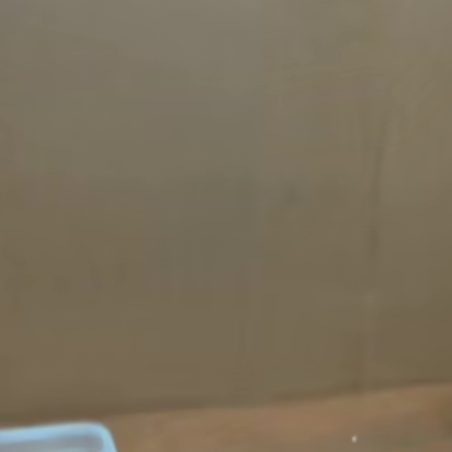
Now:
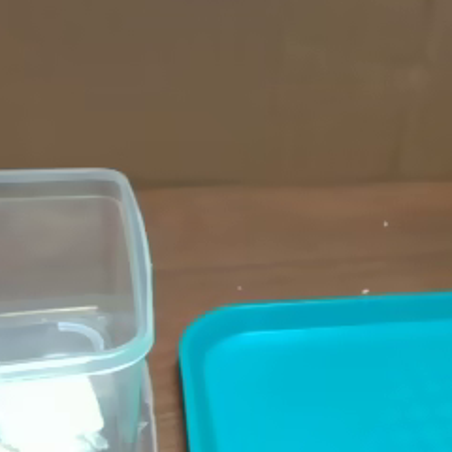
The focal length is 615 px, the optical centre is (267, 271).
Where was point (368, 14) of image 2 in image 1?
[323, 249]
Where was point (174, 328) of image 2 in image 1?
out of view
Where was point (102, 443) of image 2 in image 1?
out of view
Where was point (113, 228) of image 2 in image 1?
out of view
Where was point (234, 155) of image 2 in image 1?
[209, 376]
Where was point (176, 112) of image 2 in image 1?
[154, 341]
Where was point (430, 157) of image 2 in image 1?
[392, 366]
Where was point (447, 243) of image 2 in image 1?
out of view
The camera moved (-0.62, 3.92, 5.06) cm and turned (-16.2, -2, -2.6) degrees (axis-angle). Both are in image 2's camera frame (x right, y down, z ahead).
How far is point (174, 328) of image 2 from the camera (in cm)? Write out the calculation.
In image 1: out of view, so can't triangulate
Depth ≈ 41.2 cm
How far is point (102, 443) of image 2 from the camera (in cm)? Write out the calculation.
In image 1: out of view, so can't triangulate
Depth ≈ 24.2 cm
